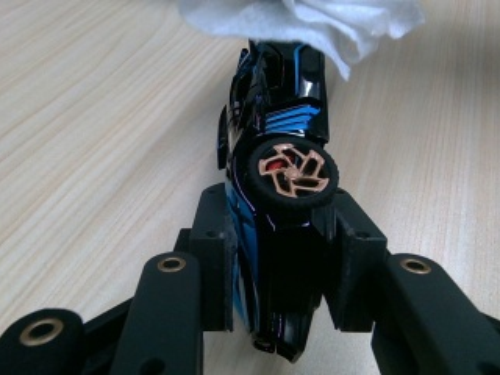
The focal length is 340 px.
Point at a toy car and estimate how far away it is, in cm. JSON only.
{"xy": [282, 174], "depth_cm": 6.8}
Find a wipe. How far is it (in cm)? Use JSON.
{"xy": [342, 27], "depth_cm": 10.8}
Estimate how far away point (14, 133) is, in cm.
18.6
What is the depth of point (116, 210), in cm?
15.4
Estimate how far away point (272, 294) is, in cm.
7.9
